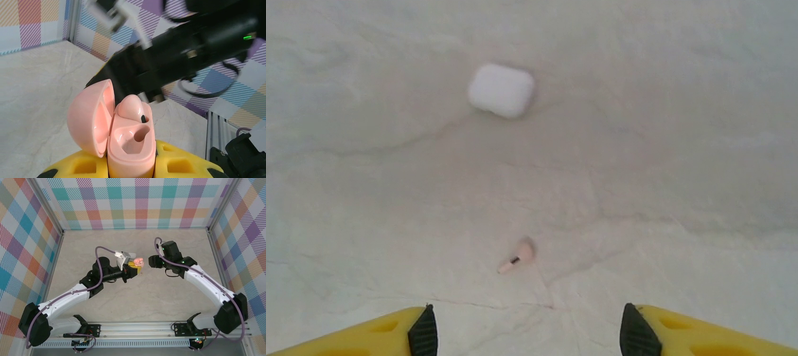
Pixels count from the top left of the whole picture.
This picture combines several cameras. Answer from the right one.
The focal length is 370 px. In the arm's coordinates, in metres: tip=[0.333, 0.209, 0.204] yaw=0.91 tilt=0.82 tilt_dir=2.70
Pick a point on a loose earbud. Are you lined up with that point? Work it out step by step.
Loose earbud: at (517, 258)
Going straight down, the gripper lands at: (588, 317)
Gap right in the image ~ -0.053 m
Gap up in the image ~ 0.046 m
Image right, in the arm's axes = (cos(yaw), sin(yaw)) = (cos(0.91), sin(0.91)) = (0.614, 0.790)
Image up, in the arm's axes = (-sin(yaw), cos(yaw)) = (-0.790, 0.614)
Move = gap right * image right + gap up * image up = -0.053 * (0.614, 0.790) + 0.046 * (-0.790, 0.614) = (-0.069, -0.014) m
Target = tip + move = (0.333, 0.209) + (-0.069, -0.014) = (0.264, 0.195) m
Distance to move = sqrt((-0.069)**2 + (-0.014)**2) = 0.070 m
Lined up (within 0.02 m)? 0.070 >= 0.02, so no
